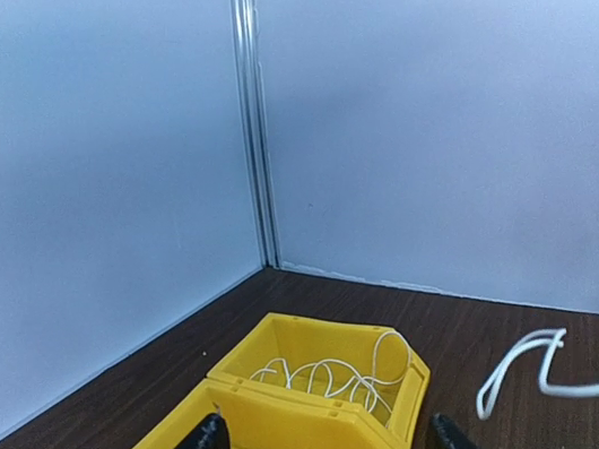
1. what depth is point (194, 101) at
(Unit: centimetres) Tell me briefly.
I'd say 60 cm.
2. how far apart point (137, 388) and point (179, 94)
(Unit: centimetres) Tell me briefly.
I'd say 44 cm.
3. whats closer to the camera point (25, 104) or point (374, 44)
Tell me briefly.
Should be point (25, 104).
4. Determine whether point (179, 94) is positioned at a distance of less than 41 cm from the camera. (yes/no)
no
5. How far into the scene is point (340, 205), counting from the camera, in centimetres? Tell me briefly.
About 68 cm.
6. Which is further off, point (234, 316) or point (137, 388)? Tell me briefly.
Point (234, 316) is farther.
